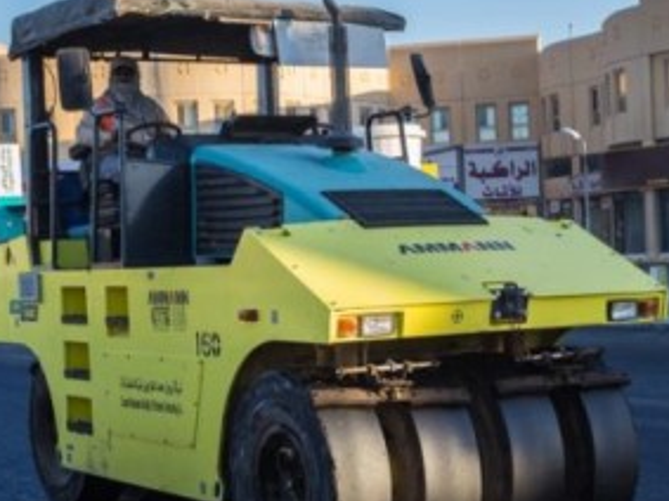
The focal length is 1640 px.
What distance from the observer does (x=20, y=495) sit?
33.8ft

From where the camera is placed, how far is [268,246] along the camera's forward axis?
674cm

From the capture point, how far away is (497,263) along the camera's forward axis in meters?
6.98

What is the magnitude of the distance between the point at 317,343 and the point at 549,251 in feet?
4.33

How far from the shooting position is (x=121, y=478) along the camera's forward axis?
8.30m

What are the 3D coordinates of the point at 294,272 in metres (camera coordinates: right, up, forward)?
(-0.16, -0.09, 6.53)

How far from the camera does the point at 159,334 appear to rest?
25.4 feet

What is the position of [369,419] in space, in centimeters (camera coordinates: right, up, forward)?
(15, -69, 671)

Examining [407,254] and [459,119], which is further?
[459,119]

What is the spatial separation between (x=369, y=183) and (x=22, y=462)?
211 inches

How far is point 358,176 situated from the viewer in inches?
302

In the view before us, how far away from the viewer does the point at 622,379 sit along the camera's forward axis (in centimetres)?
729

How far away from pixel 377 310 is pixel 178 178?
1938 millimetres

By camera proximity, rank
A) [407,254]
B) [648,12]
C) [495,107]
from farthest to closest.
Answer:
[495,107], [648,12], [407,254]

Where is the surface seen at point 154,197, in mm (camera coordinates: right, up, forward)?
(-864, 254, 8034)

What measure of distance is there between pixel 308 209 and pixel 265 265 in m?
0.59

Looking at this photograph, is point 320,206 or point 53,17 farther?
point 53,17

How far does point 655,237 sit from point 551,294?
53.3 meters

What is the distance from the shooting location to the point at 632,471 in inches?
287

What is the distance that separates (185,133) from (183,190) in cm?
59

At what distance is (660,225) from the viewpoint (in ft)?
194

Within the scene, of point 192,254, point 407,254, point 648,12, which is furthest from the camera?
point 648,12
